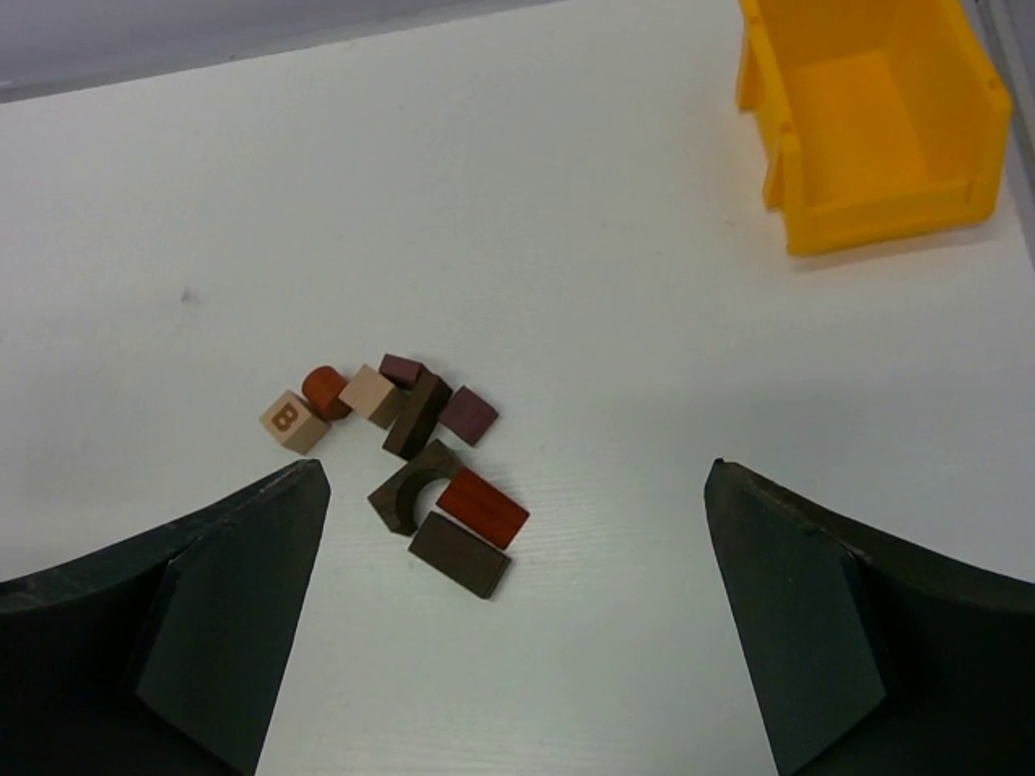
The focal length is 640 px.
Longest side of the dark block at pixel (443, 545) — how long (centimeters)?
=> around 6.0 centimeters
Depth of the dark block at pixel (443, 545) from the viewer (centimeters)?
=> around 40.0 centimeters
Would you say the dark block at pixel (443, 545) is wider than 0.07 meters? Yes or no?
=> no
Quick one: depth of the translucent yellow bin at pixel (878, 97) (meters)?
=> around 0.449 meters
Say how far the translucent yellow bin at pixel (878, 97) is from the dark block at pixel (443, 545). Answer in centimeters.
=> around 43.4 centimeters
